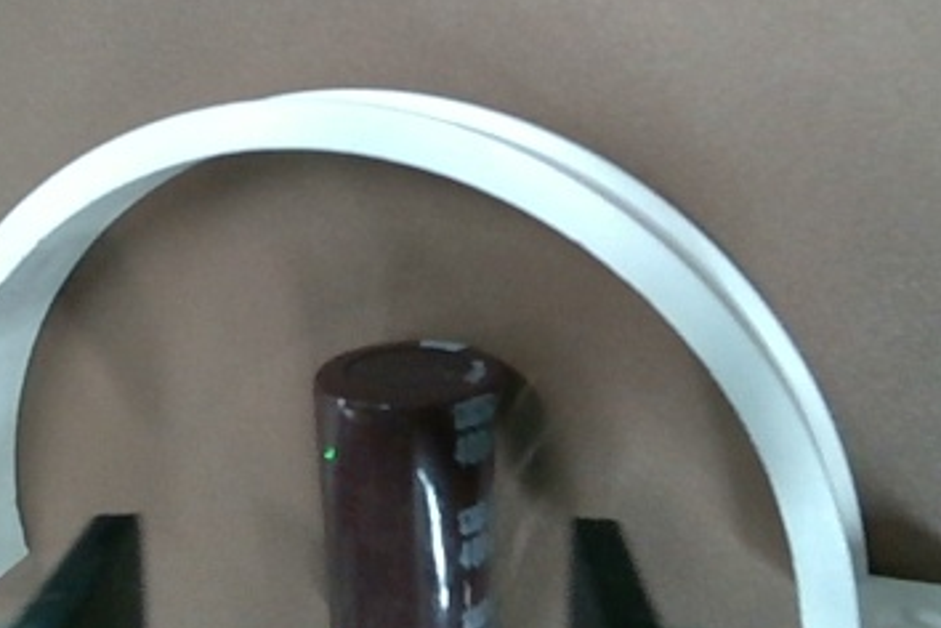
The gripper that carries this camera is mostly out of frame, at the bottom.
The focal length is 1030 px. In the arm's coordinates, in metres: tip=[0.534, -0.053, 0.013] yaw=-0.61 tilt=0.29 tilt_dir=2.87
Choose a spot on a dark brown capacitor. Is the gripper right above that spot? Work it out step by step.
Dark brown capacitor: pixel (418, 546)
Spot straight below the gripper: (353, 598)
Offset right in the picture ~ 0.015 m
Offset up in the picture ~ 0.017 m
Picture right, in the arm's axes = (cos(yaw), sin(yaw)) = (cos(-0.61), sin(-0.61)) = (0.820, -0.573)
Picture up, in the arm's axes = (-sin(yaw), cos(yaw)) = (0.573, 0.820)
Move = offset right * picture right + offset up * picture up = 0.015 * (0.820, -0.573) + 0.017 * (0.573, 0.820) = (0.022, 0.005) m
Goal = tip + move = (0.534, -0.053) + (0.022, 0.005) = (0.556, -0.048) m
Length of the move = sqrt(0.022**2 + 0.005**2) = 0.023 m
Lined up (within 0.02 m)? 0.023 >= 0.02, so no
